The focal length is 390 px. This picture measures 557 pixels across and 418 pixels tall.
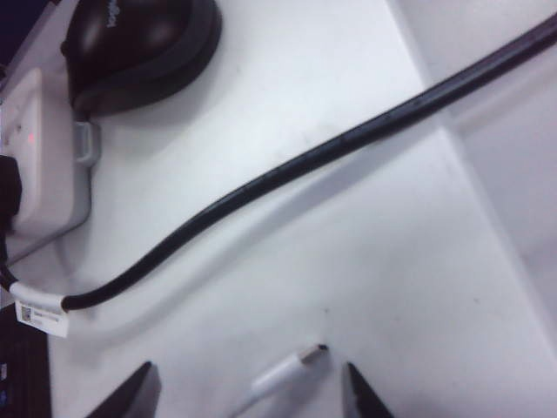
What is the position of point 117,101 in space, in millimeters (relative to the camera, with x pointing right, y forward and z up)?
(-81, 190, 52)

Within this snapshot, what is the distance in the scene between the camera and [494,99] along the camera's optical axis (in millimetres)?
109

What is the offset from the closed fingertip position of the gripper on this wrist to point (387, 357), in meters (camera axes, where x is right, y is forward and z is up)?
(0.037, 0.014, -0.002)

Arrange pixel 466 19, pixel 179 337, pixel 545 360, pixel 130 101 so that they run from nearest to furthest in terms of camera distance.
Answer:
1. pixel 545 360
2. pixel 466 19
3. pixel 179 337
4. pixel 130 101

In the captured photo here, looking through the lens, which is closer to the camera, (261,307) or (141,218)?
(261,307)

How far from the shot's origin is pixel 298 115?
14.4 cm

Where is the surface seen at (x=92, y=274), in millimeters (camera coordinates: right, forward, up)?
(-102, 209, -34)

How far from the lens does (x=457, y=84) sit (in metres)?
0.11

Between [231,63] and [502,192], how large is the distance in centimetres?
12.0

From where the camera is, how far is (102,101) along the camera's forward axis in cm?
19.1

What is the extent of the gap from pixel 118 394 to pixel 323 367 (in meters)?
0.06

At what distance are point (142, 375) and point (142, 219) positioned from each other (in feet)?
0.37

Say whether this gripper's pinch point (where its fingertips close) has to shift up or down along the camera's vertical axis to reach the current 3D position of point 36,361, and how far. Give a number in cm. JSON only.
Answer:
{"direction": "down", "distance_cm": 4.7}

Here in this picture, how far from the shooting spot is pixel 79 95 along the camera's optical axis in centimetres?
19.1

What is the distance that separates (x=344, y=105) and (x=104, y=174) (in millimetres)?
148

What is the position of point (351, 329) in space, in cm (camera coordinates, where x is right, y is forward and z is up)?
(1.9, 11.7, -3.5)

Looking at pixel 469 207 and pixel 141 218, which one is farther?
pixel 141 218

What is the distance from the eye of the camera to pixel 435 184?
11.0 cm

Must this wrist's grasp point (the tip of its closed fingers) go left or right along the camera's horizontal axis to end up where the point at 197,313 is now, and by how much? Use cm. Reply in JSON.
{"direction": "left", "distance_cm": 2.6}

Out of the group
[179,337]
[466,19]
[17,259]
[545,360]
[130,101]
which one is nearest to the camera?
[545,360]

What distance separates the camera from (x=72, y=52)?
0.19m

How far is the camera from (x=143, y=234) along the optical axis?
18.8cm

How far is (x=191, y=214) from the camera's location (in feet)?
0.56

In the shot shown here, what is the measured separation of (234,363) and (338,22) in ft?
0.41

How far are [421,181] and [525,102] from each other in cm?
3.3

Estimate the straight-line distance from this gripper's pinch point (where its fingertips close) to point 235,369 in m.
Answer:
0.05

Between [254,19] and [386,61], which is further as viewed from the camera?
[254,19]
